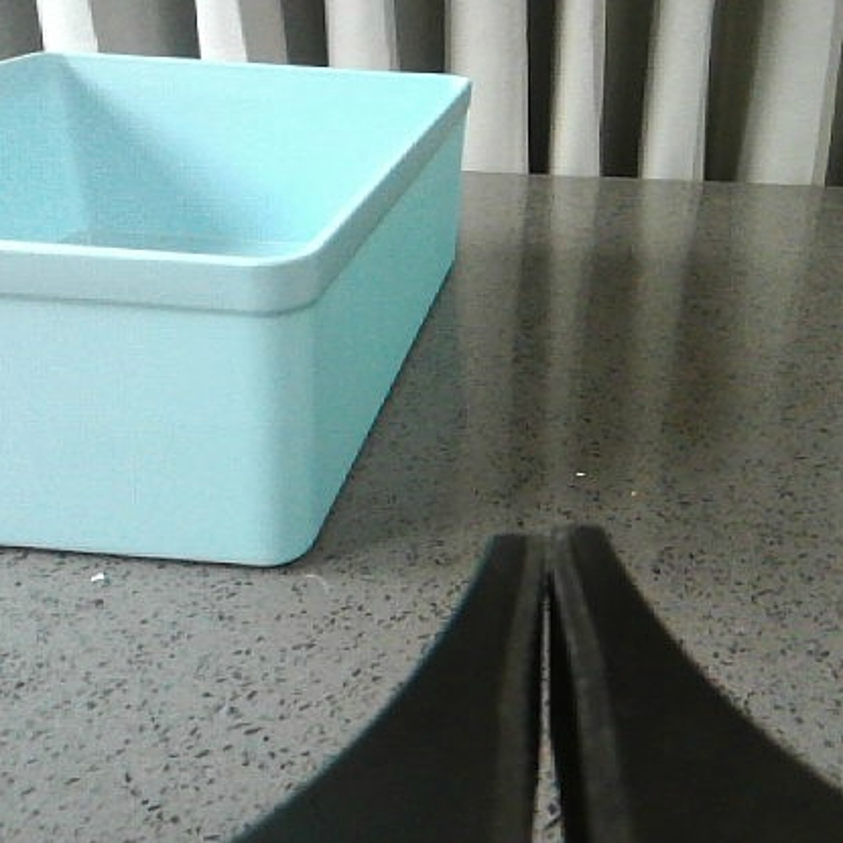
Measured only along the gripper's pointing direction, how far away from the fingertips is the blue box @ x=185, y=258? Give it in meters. roughly 0.156 meters
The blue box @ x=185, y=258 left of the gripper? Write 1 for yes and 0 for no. 1
